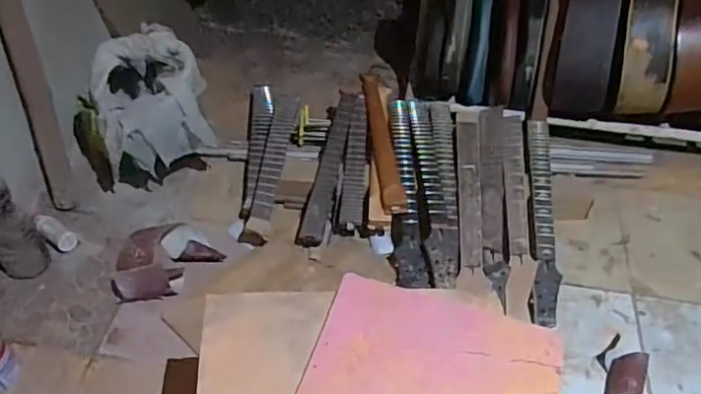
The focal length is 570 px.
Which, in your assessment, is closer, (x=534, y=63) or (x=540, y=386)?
(x=540, y=386)

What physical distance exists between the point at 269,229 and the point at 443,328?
661 mm

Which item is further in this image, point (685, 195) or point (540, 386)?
point (685, 195)

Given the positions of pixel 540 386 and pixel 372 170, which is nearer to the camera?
pixel 540 386

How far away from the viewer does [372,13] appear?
2.01 meters

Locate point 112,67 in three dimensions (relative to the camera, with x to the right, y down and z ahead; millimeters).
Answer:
(-587, -311, 1446)

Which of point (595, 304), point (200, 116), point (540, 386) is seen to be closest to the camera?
point (540, 386)

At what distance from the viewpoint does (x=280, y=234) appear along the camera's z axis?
1427 millimetres

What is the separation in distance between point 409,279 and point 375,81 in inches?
25.16

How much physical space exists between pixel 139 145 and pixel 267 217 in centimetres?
35.7

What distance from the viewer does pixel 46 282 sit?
4.304 ft

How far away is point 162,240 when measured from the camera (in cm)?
136.7

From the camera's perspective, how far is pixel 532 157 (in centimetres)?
154.0

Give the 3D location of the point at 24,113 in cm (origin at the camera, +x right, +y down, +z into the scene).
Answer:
(-77.5, -19.1, 137.4)

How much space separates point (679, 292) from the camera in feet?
4.41

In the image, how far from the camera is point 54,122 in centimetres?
142.9

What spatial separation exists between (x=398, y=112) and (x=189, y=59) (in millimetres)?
658

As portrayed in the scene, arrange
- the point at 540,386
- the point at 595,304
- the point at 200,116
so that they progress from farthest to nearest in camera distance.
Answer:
the point at 200,116
the point at 595,304
the point at 540,386

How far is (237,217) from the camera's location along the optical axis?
1489 millimetres

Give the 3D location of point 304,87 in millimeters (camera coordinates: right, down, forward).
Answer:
(-152, -345, 1900)

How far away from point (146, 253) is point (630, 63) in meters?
1.29

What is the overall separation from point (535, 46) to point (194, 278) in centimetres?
107.1

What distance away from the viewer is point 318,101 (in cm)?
186.5
